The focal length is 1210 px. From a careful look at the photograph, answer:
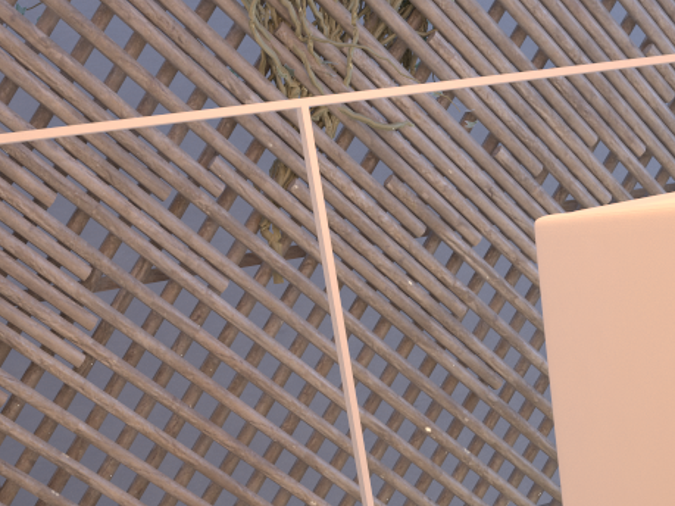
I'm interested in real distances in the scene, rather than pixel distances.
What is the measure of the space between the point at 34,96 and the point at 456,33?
0.98 meters

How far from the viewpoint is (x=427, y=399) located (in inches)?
180

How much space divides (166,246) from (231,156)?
0.79ft

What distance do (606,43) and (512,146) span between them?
0.37m

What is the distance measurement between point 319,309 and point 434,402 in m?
0.39

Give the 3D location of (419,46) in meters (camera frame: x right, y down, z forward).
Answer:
(0.19, -0.43, 3.06)

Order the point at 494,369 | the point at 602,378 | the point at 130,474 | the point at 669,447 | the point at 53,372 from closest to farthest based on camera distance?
the point at 669,447
the point at 602,378
the point at 53,372
the point at 494,369
the point at 130,474

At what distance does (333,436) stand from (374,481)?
5.30ft

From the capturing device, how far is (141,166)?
2.77 m

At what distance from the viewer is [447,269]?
3.08 m

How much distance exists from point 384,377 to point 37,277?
86 centimetres

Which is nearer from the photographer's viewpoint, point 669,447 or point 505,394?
point 669,447

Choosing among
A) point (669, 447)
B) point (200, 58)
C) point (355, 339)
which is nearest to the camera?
point (669, 447)

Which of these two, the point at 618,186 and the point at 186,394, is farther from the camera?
the point at 618,186

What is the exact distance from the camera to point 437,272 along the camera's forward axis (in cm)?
306

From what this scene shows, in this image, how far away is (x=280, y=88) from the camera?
292 cm

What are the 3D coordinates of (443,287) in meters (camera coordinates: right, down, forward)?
(0.26, 0.08, 3.07)

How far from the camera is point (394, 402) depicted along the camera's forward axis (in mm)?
3000

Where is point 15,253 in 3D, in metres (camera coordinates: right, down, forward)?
(-0.64, 0.02, 2.64)

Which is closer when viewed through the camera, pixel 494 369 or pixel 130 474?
pixel 494 369

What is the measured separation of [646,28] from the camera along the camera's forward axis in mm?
3351

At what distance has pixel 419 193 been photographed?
306 centimetres

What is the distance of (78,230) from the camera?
109 inches
